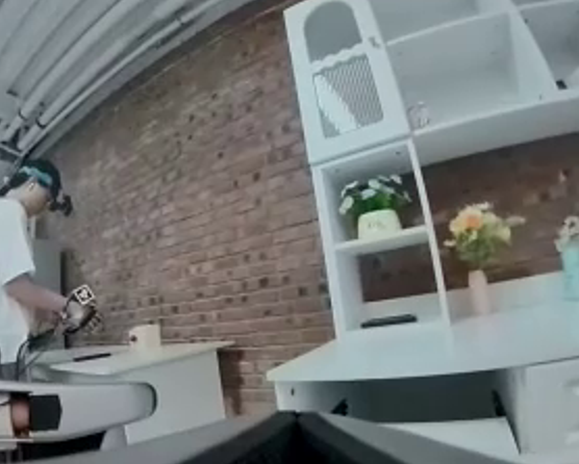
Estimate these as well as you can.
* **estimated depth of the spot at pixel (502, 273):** 89 centimetres
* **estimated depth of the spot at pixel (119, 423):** 16 centimetres
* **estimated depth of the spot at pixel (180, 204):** 158 centimetres
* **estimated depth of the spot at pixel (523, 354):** 37 centimetres
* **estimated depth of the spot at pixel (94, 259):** 188 centimetres
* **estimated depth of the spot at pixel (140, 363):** 90 centimetres
